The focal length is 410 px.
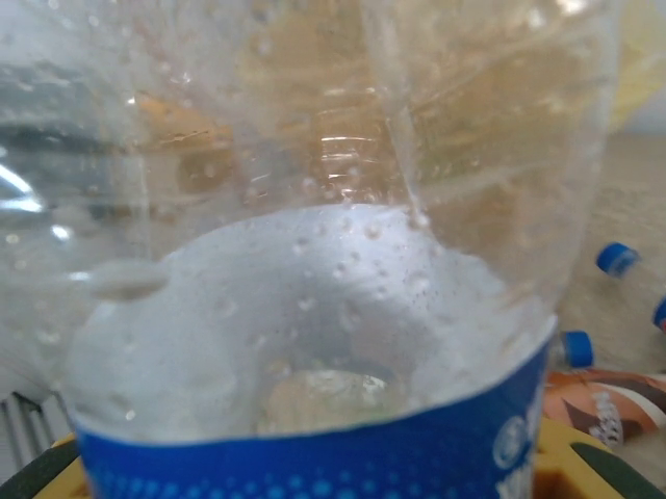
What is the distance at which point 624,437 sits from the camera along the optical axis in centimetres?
28.4

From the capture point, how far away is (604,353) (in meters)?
0.361

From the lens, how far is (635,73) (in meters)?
0.217

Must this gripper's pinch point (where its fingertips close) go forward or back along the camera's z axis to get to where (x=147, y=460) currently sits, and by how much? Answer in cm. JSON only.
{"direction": "back", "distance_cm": 3.4}

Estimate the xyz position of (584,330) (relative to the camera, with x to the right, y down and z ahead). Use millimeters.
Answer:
(239, 78, 382)

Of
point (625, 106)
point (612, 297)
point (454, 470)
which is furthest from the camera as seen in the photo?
point (612, 297)

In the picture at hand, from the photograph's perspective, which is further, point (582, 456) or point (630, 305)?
point (630, 305)

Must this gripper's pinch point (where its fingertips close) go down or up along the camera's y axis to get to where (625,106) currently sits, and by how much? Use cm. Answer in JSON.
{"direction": "up", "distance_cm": 11.6}

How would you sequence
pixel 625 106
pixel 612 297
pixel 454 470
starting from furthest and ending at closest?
1. pixel 612 297
2. pixel 625 106
3. pixel 454 470

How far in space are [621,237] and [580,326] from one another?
127 mm

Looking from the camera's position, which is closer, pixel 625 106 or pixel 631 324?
pixel 625 106

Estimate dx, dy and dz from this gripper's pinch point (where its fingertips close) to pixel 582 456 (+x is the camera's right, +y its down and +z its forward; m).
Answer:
(0.036, -0.003, -0.035)

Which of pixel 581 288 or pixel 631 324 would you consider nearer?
pixel 631 324

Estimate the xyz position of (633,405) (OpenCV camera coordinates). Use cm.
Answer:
(21.2, 11.2, 28.5)

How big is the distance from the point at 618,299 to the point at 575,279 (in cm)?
4.3

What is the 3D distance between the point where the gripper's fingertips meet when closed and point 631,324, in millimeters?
391

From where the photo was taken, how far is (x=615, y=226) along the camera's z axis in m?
0.452

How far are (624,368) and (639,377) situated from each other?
1.96 inches

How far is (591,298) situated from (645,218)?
12.9 centimetres

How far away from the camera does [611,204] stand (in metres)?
0.475

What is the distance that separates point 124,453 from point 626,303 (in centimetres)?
45.3

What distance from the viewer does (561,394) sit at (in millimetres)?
295

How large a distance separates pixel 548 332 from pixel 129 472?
387 mm

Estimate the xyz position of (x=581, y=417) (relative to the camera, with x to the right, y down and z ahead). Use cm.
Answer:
(17.6, 12.0, 28.5)

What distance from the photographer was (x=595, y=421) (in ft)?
0.929

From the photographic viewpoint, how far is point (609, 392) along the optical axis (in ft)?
0.951

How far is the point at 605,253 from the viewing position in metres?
0.386
